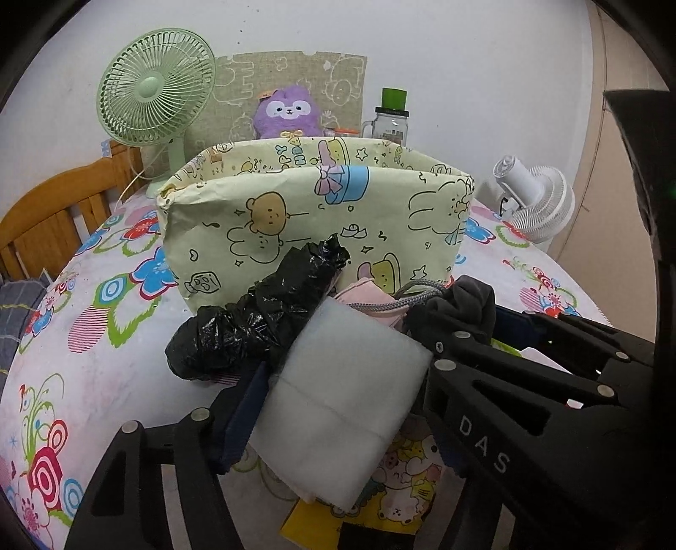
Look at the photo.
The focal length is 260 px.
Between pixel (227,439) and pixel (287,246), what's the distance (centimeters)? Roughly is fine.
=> 10
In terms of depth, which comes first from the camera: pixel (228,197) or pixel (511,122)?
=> pixel (228,197)
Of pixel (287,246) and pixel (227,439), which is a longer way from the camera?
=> pixel (287,246)
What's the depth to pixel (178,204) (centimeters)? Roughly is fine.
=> 10
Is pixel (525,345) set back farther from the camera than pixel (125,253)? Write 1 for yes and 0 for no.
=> 0
